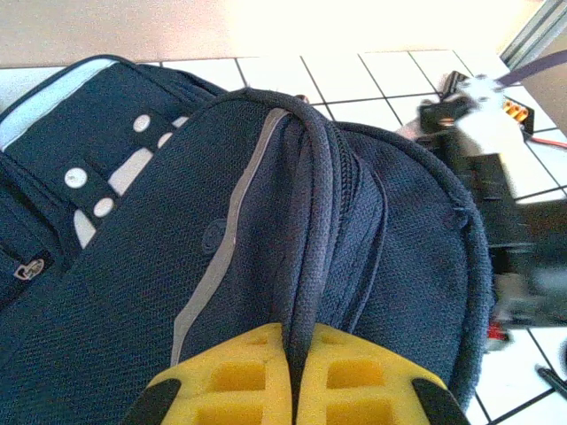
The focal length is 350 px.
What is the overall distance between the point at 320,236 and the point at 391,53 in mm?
580

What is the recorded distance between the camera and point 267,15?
443 mm

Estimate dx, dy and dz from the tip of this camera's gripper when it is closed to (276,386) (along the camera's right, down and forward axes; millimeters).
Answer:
(-2, -4, -32)

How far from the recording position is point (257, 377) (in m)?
0.07

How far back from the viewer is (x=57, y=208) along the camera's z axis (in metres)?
0.27

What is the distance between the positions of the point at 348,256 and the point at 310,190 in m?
0.03

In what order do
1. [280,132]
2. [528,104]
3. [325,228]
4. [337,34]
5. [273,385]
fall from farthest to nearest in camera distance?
[528,104] > [337,34] > [280,132] > [325,228] > [273,385]

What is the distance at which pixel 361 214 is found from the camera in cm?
10.4

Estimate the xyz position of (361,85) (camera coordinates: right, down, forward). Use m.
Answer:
(0.116, -0.190, 0.512)

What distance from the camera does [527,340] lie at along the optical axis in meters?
0.37

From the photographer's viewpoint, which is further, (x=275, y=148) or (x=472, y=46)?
(x=472, y=46)

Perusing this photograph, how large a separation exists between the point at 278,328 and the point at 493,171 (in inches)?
4.44

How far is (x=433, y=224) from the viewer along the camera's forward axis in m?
0.12

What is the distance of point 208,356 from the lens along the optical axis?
72mm

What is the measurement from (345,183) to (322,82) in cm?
43.9

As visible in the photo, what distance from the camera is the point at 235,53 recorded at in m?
0.48

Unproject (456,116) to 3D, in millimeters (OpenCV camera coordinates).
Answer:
(95, -53, 188)

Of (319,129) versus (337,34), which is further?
(337,34)

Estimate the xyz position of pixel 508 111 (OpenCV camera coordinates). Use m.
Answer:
(0.342, -0.156, 0.522)

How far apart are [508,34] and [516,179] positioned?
32.3cm

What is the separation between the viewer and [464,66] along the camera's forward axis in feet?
1.96

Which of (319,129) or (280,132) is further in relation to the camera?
(280,132)

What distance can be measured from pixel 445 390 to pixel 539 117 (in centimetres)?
67.5

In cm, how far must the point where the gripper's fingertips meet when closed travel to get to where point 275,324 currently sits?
1.0

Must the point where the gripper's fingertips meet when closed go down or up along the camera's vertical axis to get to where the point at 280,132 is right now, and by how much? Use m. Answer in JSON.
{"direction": "up", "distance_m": 0.062}

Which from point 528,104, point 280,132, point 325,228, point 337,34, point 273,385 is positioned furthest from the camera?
point 528,104

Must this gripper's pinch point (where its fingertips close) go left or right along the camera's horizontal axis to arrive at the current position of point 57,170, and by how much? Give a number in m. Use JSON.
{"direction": "left", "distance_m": 0.184}
